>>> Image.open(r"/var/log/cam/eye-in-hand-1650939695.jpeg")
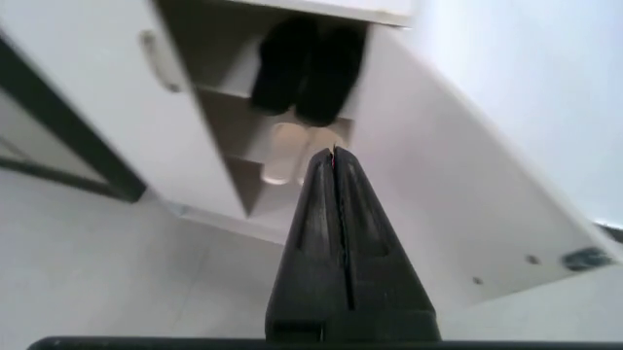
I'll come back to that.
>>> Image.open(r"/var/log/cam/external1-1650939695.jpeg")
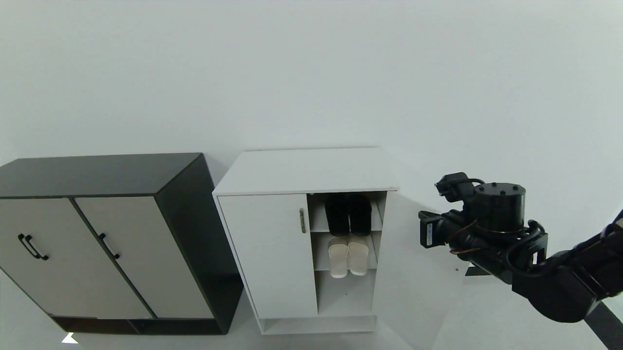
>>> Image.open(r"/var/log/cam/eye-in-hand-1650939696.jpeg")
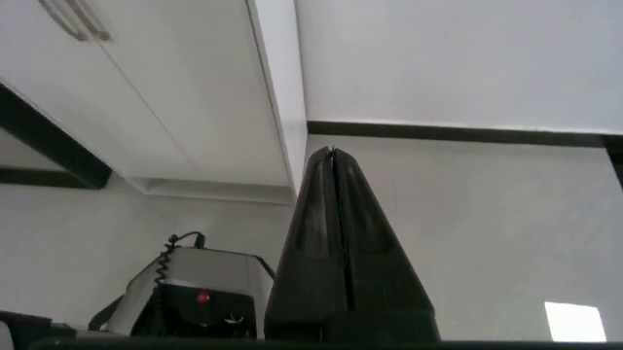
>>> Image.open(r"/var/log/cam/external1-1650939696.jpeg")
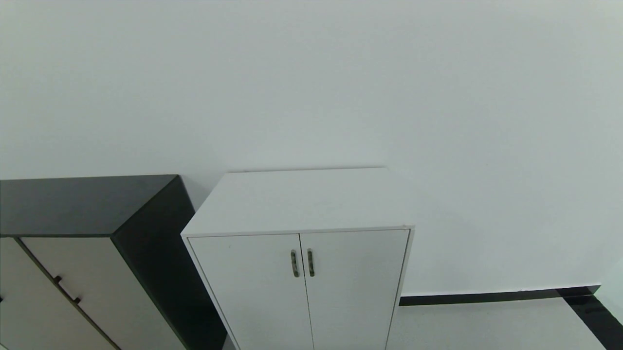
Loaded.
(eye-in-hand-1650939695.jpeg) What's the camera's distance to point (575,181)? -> 74.1cm
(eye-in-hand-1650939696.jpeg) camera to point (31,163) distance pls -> 101.8cm
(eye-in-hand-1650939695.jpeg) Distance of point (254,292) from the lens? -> 93.7cm
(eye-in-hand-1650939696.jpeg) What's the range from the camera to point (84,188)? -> 103.9cm
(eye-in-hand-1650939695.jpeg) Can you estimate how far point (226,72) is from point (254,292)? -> 64.0cm
